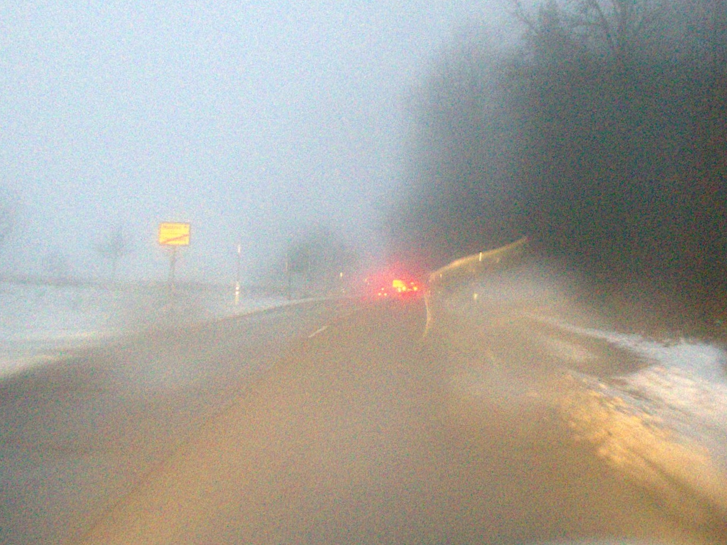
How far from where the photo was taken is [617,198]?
3024 cm

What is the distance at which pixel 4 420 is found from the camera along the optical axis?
8.41 m

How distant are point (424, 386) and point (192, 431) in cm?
384

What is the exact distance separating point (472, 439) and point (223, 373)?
539 cm

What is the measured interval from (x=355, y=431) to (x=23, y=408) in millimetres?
3656

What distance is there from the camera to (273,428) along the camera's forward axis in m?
8.22

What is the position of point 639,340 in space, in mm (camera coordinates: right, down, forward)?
(6245, 1461, 19887)

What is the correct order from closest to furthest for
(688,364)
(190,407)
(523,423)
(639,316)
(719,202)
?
(523,423) < (190,407) < (688,364) < (719,202) < (639,316)

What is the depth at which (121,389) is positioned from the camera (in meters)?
10.6

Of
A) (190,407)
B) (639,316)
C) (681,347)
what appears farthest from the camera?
(639,316)

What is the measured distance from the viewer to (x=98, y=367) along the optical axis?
12750mm

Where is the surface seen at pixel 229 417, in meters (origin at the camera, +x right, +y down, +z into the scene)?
(-1.35, 1.39, 8.85)

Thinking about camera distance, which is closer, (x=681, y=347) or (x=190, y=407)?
(x=190, y=407)

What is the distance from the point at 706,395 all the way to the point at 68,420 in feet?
21.9

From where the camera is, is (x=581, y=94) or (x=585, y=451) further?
(x=581, y=94)

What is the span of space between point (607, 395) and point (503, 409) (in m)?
1.09

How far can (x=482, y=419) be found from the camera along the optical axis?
28.6 ft

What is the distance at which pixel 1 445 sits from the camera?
7.45 metres

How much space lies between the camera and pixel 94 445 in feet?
24.2

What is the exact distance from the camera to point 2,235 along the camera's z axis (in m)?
30.5

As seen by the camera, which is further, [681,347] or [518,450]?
[681,347]

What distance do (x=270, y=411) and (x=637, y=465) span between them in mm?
3912

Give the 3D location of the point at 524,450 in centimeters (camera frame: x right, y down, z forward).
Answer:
(131, 138, 717)
